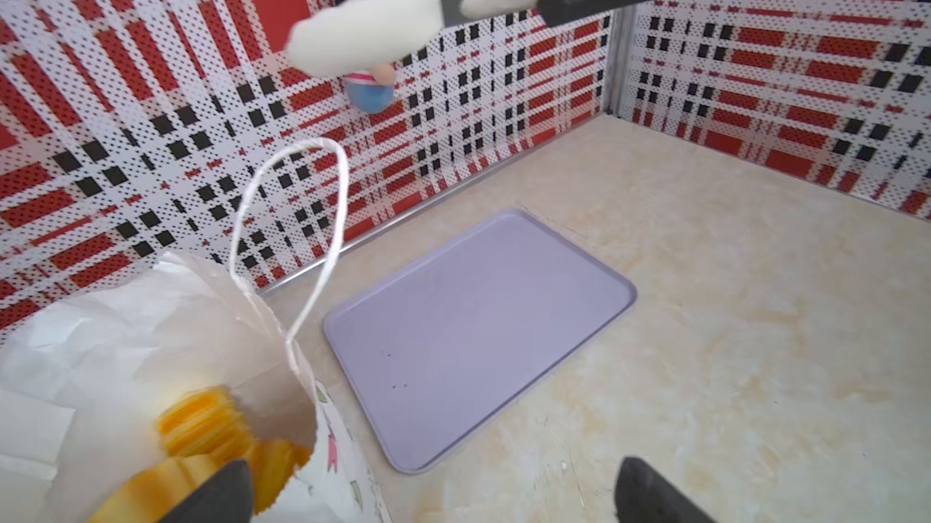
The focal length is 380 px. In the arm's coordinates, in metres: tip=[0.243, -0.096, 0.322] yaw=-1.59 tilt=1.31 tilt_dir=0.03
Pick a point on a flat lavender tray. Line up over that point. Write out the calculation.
Flat lavender tray: pixel (475, 328)
Spot straight below the gripper: below the picture
Gap right in the picture ~ 0.012 m
Gap up in the picture ~ 0.285 m
Picture right, in the arm's axes = (cos(yaw), sin(yaw)) = (cos(-1.59), sin(-1.59)) = (-0.019, -1.000)
Picture up, in the arm's axes = (-sin(yaw), cos(yaw)) = (1.000, -0.019)
Move = gap right * picture right + gap up * picture up = 0.012 * (-0.019, -1.000) + 0.285 * (1.000, -0.019) = (0.285, -0.017) m
New position = tip + move = (0.243, -0.096) + (0.285, -0.017) = (0.528, -0.113) m
Distance to move = sqrt(0.285**2 + (-0.017)**2) = 0.286 m
Lined up to begin with (within 0.02 m)? 0.286 >= 0.02, so no
